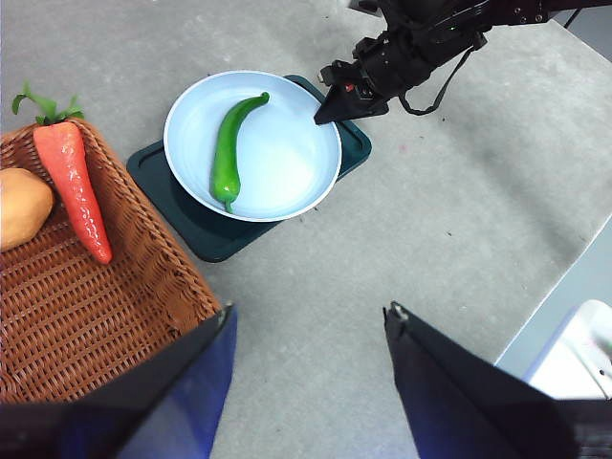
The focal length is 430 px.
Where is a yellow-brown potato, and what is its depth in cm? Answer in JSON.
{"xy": [26, 198], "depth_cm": 38.9}
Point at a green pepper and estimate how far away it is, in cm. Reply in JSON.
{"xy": [224, 177], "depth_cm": 45.6}
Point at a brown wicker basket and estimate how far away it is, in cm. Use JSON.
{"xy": [83, 319], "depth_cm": 39.5}
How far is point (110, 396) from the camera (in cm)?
8.0
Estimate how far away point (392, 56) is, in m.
0.42
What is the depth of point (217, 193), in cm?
45.4
